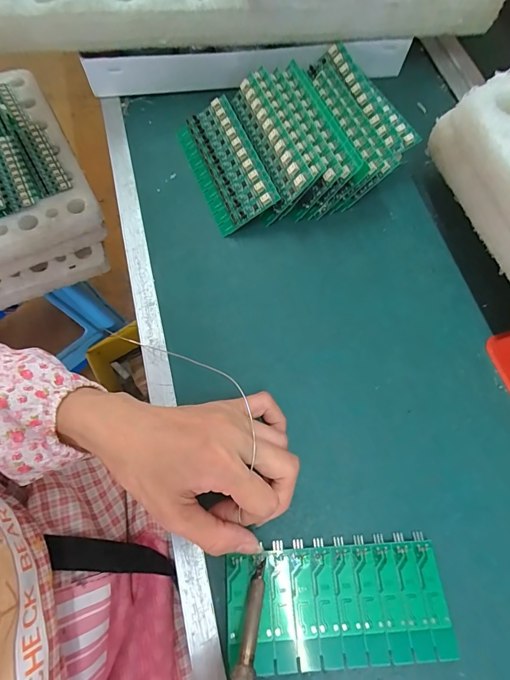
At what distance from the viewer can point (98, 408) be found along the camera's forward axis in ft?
0.781

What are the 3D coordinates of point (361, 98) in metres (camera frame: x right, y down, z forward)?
(0.102, -0.231, 0.343)

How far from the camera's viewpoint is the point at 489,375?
293 mm

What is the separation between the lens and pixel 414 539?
248 millimetres

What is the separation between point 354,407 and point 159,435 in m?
0.151

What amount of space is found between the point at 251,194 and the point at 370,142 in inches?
4.61

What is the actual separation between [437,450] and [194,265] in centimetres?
25.1

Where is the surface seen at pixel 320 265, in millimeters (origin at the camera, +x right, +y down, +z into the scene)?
(61, -69, 331)

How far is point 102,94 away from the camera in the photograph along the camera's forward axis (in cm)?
37.3

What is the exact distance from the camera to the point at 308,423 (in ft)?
0.915

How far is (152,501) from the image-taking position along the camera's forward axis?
21.4 centimetres

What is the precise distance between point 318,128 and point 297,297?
5.99 inches

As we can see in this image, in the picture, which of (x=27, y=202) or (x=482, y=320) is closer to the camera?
(x=482, y=320)

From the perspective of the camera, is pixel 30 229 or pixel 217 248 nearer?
pixel 217 248

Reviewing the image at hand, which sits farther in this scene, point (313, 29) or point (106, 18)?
point (313, 29)

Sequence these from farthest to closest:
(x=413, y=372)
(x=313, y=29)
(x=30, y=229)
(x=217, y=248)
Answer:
(x=30, y=229) > (x=313, y=29) > (x=217, y=248) > (x=413, y=372)

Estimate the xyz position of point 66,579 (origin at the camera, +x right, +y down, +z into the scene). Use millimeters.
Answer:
(-154, 196, 294)

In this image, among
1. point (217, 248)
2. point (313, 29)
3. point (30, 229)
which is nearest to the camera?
point (217, 248)

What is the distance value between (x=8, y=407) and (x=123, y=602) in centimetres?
21.9

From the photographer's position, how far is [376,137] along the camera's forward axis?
12.88 inches

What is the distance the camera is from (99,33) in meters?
0.325

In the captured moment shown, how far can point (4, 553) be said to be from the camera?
224 millimetres

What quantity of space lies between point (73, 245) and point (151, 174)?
0.255 meters
